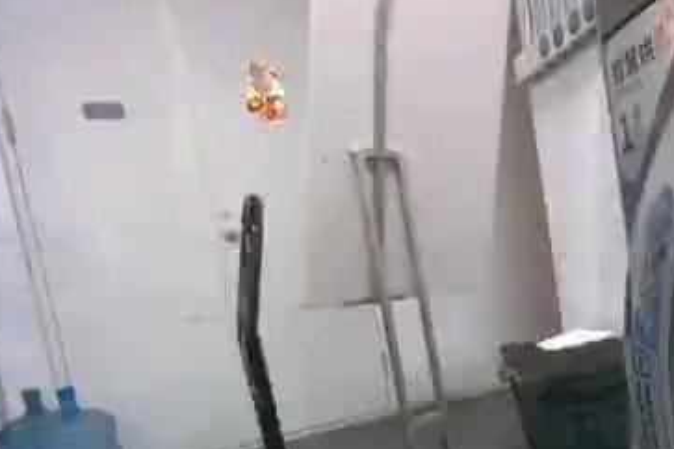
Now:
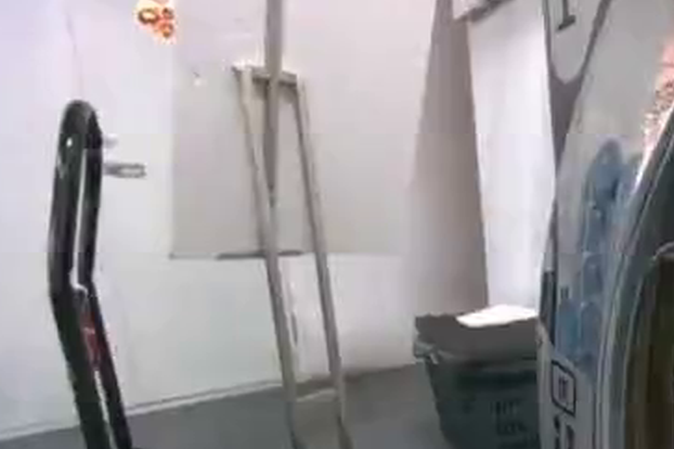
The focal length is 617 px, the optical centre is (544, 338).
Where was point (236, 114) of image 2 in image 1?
[353, 188]
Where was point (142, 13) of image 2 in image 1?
[250, 102]
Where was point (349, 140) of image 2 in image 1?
[441, 198]
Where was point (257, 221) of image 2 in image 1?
[371, 273]
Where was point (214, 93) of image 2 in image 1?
[336, 172]
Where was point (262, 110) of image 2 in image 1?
[372, 183]
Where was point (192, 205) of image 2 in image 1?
[322, 264]
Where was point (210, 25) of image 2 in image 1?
[332, 120]
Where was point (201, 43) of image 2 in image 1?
[326, 133]
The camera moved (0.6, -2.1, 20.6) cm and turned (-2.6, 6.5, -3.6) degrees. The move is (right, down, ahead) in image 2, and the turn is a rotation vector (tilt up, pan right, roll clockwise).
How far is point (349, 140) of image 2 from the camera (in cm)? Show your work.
Match in image 1: (441, 198)
Lens distortion: small
Corrected for the turn = (441, 198) rotated by (2.6, -6.5, 3.6) degrees = (376, 156)
Parallax in x = 376 - 349 = 27 px
Pixels from centre = 376 - 544 = -168 px
Depth = (focal length · move right - pixels from centre · move ahead) / parallax = (617 · 0.6 - (-168) · 20.6) / 27 = (370.2 - (-3460.8)) / 27 = 3831 / 27 = 141.9 cm
